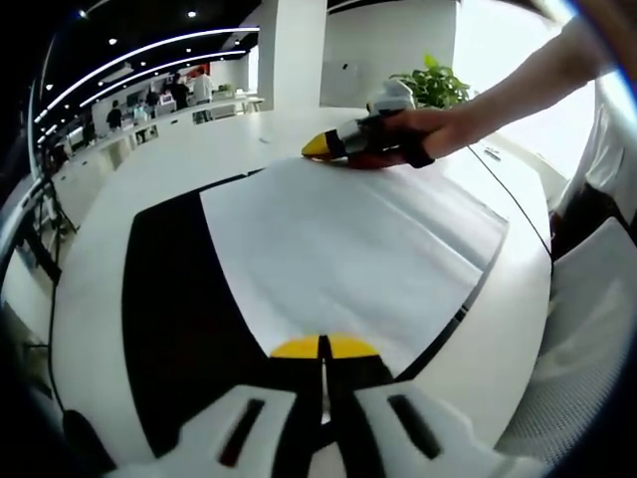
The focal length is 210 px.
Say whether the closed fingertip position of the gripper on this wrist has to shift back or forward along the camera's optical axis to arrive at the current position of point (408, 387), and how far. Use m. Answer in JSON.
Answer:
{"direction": "back", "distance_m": 0.059}

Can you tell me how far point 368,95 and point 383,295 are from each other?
324.0cm

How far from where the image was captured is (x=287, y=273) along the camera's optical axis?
0.159m

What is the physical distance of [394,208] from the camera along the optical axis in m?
0.224

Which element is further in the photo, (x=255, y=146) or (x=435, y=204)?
(x=255, y=146)

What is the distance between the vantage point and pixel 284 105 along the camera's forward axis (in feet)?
7.787

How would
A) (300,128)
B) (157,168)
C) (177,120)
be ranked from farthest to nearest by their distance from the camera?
(177,120) → (300,128) → (157,168)

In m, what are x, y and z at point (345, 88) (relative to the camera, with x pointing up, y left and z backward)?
(2.389, -0.368, -2.699)

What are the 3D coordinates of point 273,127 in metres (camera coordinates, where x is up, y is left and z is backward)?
(0.329, 0.147, -0.552)

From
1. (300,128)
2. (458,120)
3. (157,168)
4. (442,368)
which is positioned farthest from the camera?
(300,128)

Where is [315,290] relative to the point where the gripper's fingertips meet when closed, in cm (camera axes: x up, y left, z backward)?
(2.1, 0.9, -3.3)

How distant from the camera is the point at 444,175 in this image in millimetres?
350

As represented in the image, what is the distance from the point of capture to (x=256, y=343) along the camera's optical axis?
0.383ft

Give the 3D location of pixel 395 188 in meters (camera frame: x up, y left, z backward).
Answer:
(0.066, -0.096, -0.259)

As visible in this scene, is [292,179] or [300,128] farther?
[300,128]

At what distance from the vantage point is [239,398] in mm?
52

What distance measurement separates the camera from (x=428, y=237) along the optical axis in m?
0.191

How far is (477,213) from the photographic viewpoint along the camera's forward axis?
23.5cm

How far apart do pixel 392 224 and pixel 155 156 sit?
24.11 inches

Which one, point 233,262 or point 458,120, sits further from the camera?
point 458,120

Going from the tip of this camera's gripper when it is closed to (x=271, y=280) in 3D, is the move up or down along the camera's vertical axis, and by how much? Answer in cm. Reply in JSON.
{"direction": "up", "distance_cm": 2.7}

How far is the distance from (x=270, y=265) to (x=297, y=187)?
4.95 inches

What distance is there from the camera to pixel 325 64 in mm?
2686

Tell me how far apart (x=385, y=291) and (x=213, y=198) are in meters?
0.227

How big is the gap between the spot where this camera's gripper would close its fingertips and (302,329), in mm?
19

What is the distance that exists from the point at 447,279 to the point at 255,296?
0.512ft

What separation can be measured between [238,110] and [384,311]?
4.343 metres
